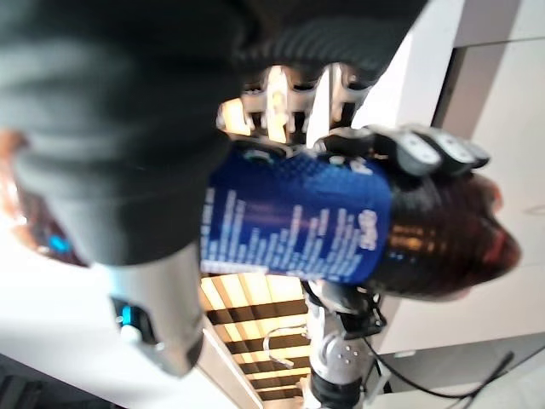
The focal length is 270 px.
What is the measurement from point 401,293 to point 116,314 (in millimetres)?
115

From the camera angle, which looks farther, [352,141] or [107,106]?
[352,141]

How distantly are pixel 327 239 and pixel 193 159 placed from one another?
0.065 m

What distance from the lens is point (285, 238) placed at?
0.348 ft

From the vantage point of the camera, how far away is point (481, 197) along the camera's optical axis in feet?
0.374

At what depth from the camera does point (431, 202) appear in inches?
4.30

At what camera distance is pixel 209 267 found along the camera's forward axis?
0.118 m

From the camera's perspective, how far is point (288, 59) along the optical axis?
0.064m

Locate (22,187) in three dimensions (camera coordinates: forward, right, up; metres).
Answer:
(0.087, -0.077, 0.010)

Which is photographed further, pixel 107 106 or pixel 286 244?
pixel 286 244

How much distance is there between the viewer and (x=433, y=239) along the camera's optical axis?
107 millimetres

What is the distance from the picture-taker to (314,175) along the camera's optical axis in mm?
109

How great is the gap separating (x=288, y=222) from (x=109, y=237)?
0.201 feet

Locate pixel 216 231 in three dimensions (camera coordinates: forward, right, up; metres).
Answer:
(0.105, -0.017, -0.005)

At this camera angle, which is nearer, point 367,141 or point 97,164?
point 97,164

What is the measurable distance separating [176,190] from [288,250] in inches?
2.35

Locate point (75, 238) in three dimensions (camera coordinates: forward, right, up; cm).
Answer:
(6.6, -4.5, -0.5)

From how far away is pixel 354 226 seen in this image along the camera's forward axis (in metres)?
0.105

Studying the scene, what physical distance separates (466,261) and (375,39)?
0.094 metres

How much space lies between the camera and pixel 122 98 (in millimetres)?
47

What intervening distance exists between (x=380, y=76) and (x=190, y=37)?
2.60 inches
